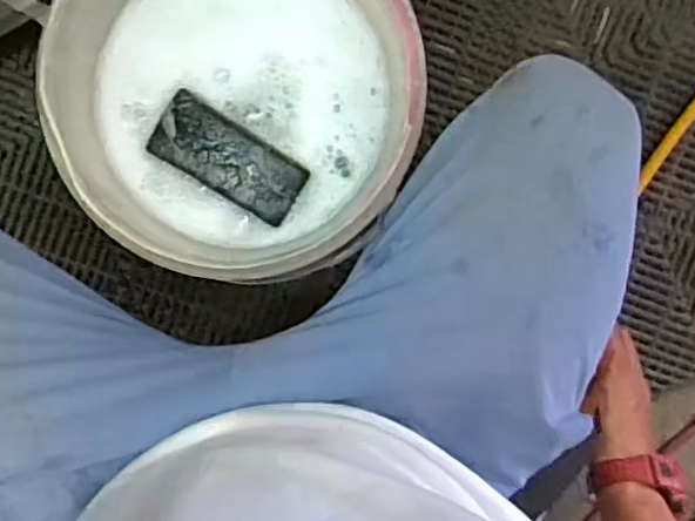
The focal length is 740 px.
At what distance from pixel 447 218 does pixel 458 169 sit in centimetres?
4.0

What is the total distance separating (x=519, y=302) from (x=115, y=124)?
0.389m

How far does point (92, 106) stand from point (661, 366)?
0.728 m

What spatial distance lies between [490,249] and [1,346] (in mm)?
382

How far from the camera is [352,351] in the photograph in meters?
0.586

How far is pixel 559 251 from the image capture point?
0.529 meters

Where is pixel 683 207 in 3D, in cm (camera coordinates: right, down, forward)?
(40.6, -6.5, 90.4)

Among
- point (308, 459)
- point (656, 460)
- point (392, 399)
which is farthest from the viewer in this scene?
point (656, 460)

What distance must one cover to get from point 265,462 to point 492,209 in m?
0.245

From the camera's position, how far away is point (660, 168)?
2.943 ft

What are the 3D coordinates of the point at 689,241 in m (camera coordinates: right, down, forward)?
(0.417, -0.024, 0.913)

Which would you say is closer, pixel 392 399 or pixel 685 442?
pixel 392 399

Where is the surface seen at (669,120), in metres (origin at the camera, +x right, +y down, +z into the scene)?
(0.381, -0.166, 0.885)

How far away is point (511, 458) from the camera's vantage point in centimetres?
54.8

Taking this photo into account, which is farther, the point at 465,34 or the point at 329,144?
the point at 465,34

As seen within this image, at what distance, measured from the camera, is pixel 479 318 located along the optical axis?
1.815ft

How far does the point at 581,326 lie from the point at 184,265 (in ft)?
1.014

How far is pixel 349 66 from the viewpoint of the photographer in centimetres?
67.3

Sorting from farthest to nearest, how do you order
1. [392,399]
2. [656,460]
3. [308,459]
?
[656,460], [392,399], [308,459]

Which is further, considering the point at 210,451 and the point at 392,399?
the point at 392,399

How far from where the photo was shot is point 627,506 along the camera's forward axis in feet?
2.018

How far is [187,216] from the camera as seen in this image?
2.188 ft

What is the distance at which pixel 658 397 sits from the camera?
93.8cm
